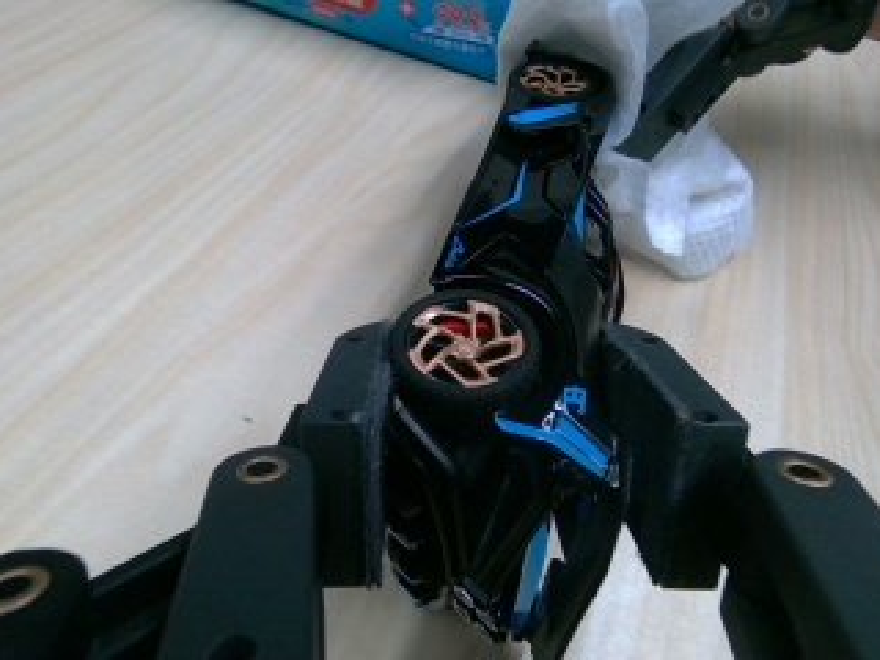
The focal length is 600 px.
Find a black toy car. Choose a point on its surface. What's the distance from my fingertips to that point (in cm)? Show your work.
Where the fingertips would meet: at (493, 369), depth ≈ 11.4 cm
Black toy car: at (501, 446), depth ≈ 8.6 cm
Ahead = object depth - fingertip depth = 8.6 - 11.4 = -2.8 cm
Right of the fingertips ≈ -0.1 cm
Down from the fingertips ≈ 0.9 cm
Distance = √(ahead² + right² + down²) = √((-2.8)² + (-0.1)² + 0.9²) = 2.9 cm
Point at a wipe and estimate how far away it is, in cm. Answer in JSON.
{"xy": [680, 199], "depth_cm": 20.8}
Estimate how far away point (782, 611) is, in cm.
6.2
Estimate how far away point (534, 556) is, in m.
0.09
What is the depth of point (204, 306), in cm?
17.4
